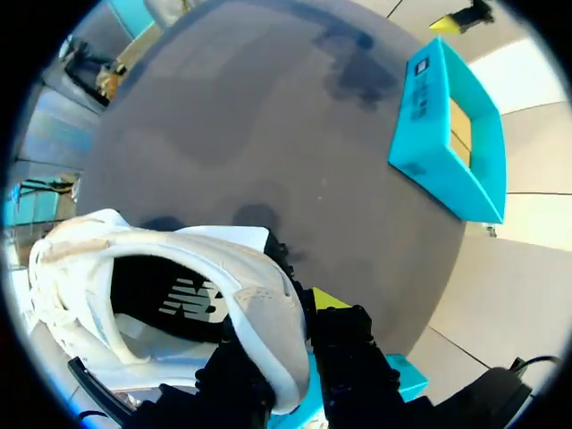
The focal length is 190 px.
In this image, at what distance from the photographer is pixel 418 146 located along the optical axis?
0.757ft

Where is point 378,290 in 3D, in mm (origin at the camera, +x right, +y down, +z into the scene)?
(159, 139, 331)

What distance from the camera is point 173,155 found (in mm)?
251

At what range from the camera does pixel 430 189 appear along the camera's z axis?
31.8 cm

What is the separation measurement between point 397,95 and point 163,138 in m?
0.48

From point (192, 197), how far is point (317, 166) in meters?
0.21

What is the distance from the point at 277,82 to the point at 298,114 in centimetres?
7.9

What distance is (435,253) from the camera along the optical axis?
0.35 metres

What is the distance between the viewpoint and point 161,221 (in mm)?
256

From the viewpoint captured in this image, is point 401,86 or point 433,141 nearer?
point 433,141

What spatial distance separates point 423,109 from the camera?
0.23 meters

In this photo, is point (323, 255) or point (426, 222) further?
point (426, 222)

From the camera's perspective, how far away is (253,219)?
0.926 feet

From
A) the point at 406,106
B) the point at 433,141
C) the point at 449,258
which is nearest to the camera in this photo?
the point at 433,141

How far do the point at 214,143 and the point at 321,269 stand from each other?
27.2 centimetres

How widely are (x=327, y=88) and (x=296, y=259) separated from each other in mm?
311

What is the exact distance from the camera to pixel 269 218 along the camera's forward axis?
0.939ft

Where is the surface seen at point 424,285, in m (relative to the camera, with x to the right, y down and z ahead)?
(0.302, 0.157, 0.357)

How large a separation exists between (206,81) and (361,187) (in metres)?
0.34

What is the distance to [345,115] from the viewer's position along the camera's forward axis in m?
0.29

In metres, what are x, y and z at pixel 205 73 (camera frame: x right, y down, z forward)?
(-0.176, -0.276, 0.242)

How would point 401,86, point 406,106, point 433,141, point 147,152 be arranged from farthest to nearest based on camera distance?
point 401,86 > point 406,106 > point 147,152 > point 433,141

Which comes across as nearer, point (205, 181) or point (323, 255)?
point (205, 181)
